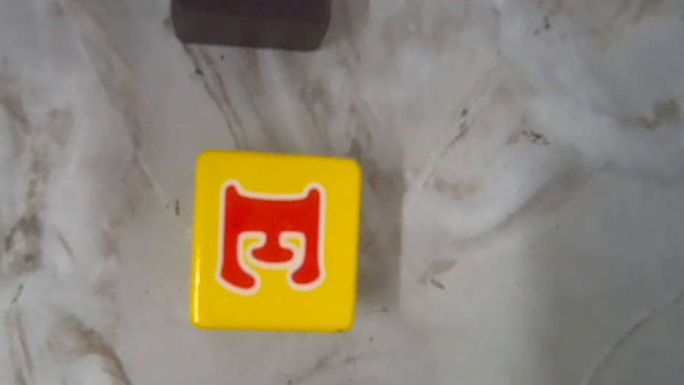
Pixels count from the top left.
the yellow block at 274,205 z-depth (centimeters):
8.4
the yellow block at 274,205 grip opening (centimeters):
2.8
